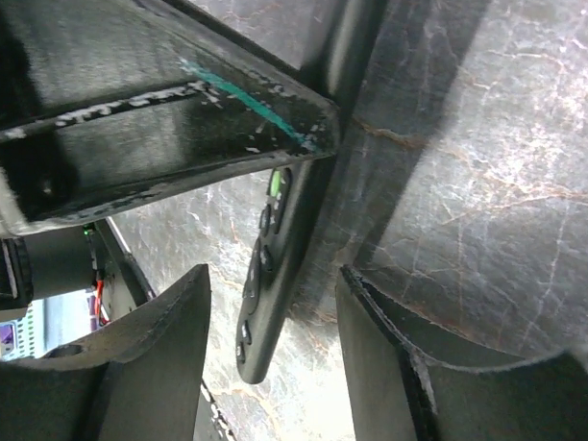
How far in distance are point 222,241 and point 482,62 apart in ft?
0.499

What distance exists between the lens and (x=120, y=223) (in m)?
0.343

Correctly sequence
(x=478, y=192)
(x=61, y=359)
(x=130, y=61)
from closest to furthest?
(x=61, y=359) < (x=130, y=61) < (x=478, y=192)

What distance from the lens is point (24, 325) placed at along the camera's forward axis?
0.664 meters

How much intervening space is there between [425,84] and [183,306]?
92 millimetres

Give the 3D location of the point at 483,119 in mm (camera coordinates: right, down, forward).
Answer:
(50, -27, 112)

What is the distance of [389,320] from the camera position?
3.66 inches

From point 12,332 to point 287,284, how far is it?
2.346 ft

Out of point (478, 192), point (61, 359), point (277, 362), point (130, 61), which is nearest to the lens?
point (61, 359)

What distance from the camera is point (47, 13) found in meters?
0.082

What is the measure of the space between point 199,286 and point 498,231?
8.5cm

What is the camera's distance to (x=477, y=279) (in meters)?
0.120

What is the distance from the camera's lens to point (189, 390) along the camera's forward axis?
0.107 metres

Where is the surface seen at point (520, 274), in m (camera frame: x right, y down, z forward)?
(0.059, 0.014, 0.111)

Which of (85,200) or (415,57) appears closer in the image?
(85,200)

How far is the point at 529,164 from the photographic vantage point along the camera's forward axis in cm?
10.5

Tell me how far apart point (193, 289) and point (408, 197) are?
0.072 meters

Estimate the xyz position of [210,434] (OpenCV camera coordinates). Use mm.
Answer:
(-54, 140, 266)

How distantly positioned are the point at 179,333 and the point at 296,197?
0.051 meters

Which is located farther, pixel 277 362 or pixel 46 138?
pixel 277 362

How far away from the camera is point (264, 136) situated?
0.331ft

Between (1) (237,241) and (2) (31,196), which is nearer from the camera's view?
(2) (31,196)

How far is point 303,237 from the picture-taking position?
13.0 centimetres
